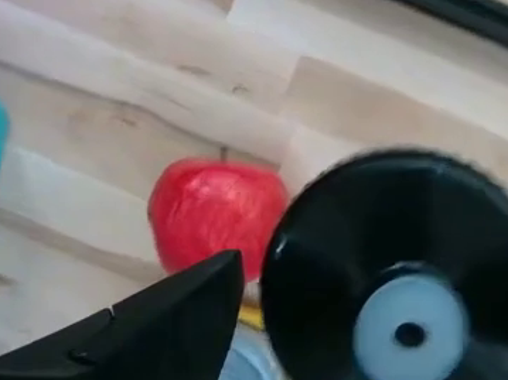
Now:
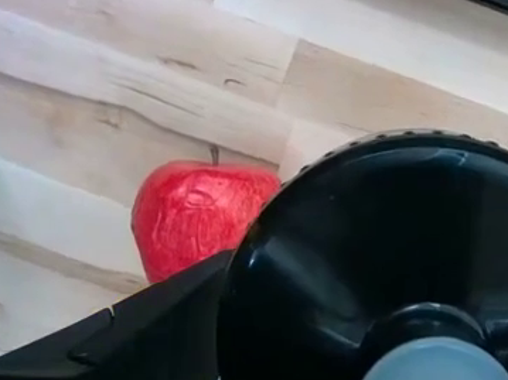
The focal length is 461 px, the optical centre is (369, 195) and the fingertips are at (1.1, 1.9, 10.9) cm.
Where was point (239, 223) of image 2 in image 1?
[246, 214]
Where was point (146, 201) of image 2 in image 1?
[163, 191]
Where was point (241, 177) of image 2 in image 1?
[247, 174]
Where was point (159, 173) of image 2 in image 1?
[175, 167]
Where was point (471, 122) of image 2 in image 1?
[453, 135]
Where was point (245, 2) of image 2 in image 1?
[256, 19]
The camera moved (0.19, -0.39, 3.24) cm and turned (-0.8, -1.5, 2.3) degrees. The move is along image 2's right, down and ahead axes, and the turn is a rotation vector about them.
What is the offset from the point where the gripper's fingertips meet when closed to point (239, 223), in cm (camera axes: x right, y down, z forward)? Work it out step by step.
Same point in image 1: (246, 214)
Lens distortion: small
With the camera's turn undone = (246, 214) rotated by (0.8, 1.5, -2.3) degrees = (260, 212)
Parallax in x = 260 − 239 = 21 px
Pixels from centre = 260 − 369 = -109 px
Depth = (focal length × move right − pixels from centre × move ahead) ÷ parallax = (461 × 0.19 − (-109) × 3.24) ÷ 21 = (87.59 − (-353.16)) ÷ 21 = 440.75 ÷ 21 = 21.0 cm
Right of the camera = (x − centre x) × depth ÷ focal length = (239 − 369) × 21.0 ÷ 461 = -5.9 cm
Down from the camera = (y − centre y) × depth ÷ focal length = (223 − 195) × 21.0 ÷ 461 = 1.3 cm
From the fingertips = (right, down, depth) − fingertips = (-5.9, 1.3, 21.0) − (1.1, 1.9, 10.9) = (-7.0, -0.6, 10.1) cm
Would the fingertips close on that exact spot? no
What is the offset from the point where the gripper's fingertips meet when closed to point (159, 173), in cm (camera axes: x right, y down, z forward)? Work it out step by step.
Same point in image 1: (175, 167)
Lens distortion: small
With the camera's turn undone = (175, 167) rotated by (0.8, 1.5, -2.3) degrees = (188, 168)
Parallax in x = 188 − 159 = 29 px
Pixels from centre = 188 − 369 = -181 px
Depth = (focal length × move right − pixels from centre × move ahead) ÷ parallax = (461 × 0.19 − (-181) × 3.24) ÷ 29 = (87.59 − (-586.44)) ÷ 29 = 674.03 ÷ 29 = 23.2 cm
Right of the camera = (x − centre x) × depth ÷ focal length = (159 − 369) × 23.2 ÷ 461 = -10.6 cm
Down from the camera = (y − centre y) × depth ÷ focal length = (173 − 195) × 23.2 ÷ 461 = -1.1 cm
From the fingertips = (right, down, depth) − fingertips = (-10.6, -1.1, 23.2) − (1.1, 1.9, 10.9) = (-11.7, -3.0, 12.3) cm
Would the fingertips close on that exact spot? no
